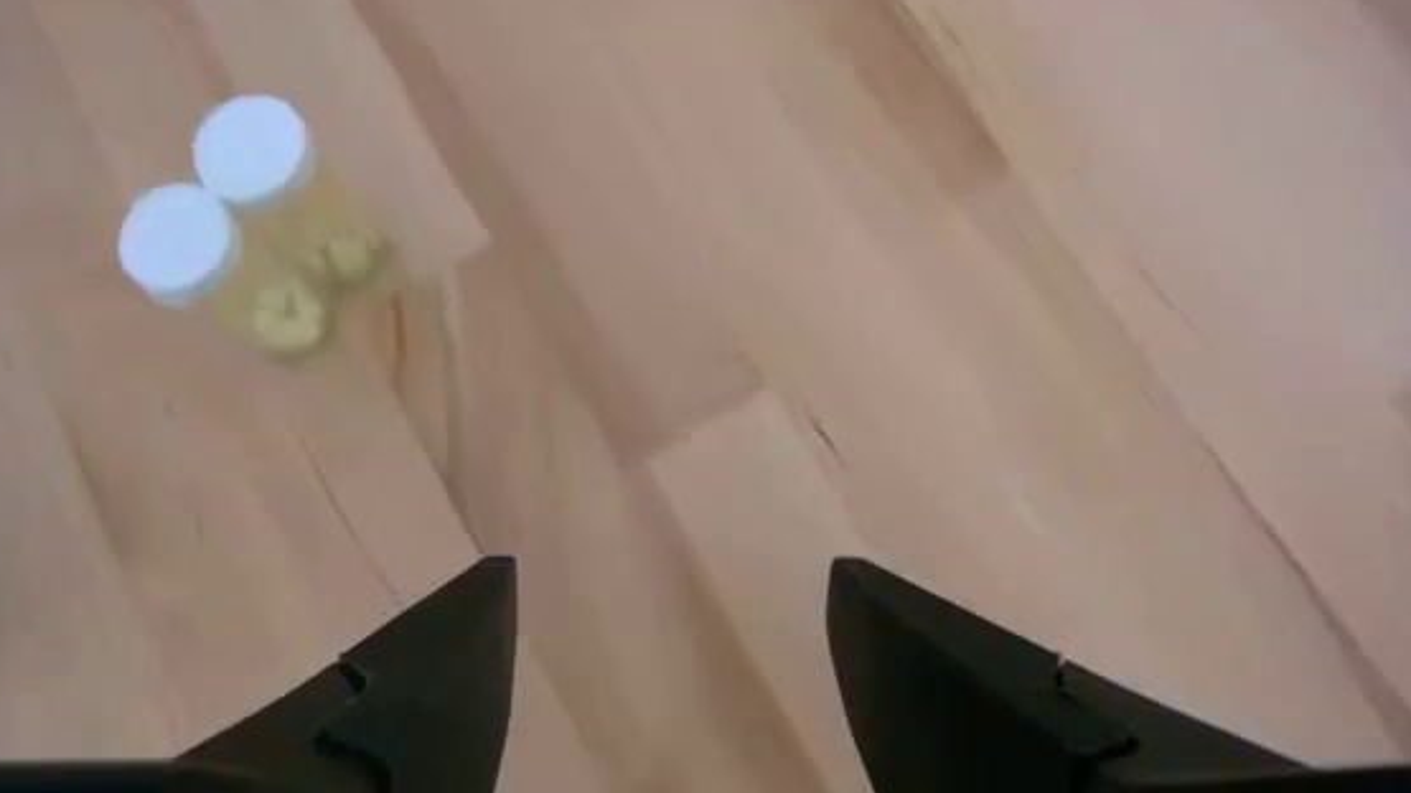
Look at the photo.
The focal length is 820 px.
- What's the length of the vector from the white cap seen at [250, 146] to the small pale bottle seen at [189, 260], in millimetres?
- Roughly 30 mm.
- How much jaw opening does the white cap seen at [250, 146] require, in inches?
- I'd say 1.1 in.
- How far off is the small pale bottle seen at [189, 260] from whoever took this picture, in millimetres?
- I'd say 183 mm.
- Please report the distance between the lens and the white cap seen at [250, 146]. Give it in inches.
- The white cap seen at [250, 146] sits about 7.4 in away.
